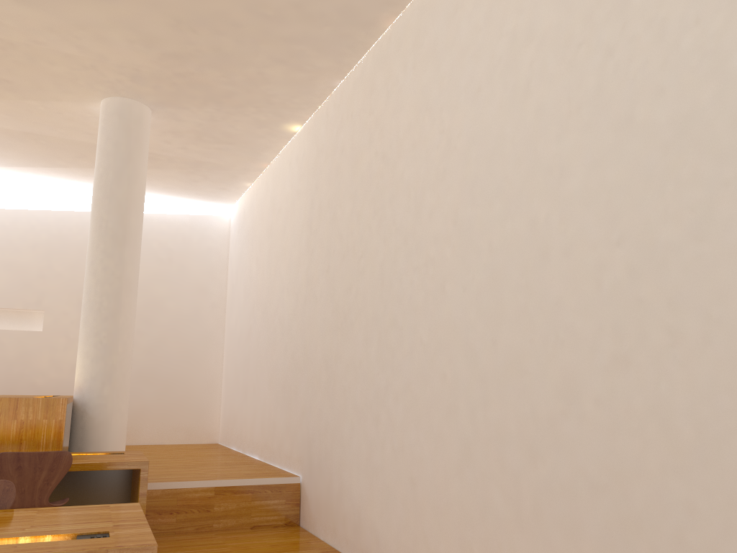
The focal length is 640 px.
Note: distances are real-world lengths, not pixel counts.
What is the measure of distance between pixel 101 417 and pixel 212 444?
3415 millimetres

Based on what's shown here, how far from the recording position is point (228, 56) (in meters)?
4.76

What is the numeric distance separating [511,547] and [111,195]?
4.28 meters

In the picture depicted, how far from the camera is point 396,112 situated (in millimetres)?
4000

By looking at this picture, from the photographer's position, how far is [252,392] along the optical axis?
6.94 meters

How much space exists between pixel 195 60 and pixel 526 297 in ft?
11.2

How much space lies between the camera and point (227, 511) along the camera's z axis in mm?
4882

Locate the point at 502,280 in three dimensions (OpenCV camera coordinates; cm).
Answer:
(59, 2, 280)

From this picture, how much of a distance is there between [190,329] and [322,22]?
5.38m

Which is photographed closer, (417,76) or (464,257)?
(464,257)

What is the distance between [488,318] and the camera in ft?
9.43

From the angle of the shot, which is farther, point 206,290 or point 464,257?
point 206,290

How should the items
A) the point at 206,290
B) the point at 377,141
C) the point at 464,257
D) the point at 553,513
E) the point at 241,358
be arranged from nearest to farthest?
the point at 553,513, the point at 464,257, the point at 377,141, the point at 241,358, the point at 206,290

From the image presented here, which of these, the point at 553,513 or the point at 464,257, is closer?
the point at 553,513

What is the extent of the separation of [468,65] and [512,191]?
0.83m

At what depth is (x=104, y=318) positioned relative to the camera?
5.17m

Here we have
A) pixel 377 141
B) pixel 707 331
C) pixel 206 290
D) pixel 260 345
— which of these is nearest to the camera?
pixel 707 331

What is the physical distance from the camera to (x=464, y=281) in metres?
3.09

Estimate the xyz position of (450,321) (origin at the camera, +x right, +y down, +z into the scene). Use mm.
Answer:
(408, 224, 3185)

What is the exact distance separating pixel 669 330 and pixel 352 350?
2640 millimetres

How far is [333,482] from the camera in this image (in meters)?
4.48

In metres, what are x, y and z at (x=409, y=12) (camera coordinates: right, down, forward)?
(0.25, -1.63, 3.95)

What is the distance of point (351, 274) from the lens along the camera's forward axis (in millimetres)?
4494
